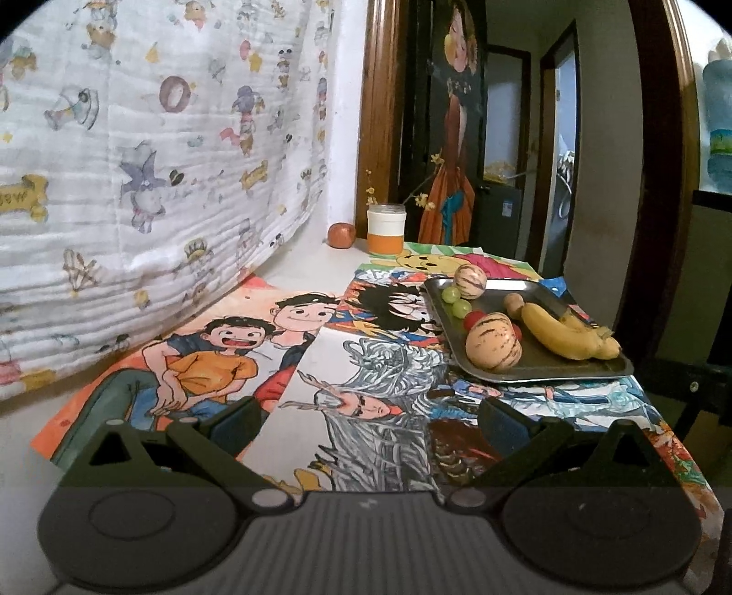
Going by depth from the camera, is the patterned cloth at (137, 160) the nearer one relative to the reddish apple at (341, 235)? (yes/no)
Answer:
Yes.
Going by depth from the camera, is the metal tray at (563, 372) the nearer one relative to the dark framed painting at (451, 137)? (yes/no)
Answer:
Yes.
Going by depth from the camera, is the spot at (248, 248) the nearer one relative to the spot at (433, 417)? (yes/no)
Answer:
No.
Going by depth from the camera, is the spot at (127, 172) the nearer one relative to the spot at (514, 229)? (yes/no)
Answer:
Yes.
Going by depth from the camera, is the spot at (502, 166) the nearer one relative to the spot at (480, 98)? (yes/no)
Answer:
No.
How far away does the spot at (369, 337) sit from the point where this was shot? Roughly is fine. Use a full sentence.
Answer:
From the viewpoint of this photo, the spot at (369, 337) is 344 millimetres away.
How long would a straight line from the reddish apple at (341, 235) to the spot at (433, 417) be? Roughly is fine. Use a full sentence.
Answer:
The segment joining the reddish apple at (341, 235) and the spot at (433, 417) has a length of 583 millimetres.
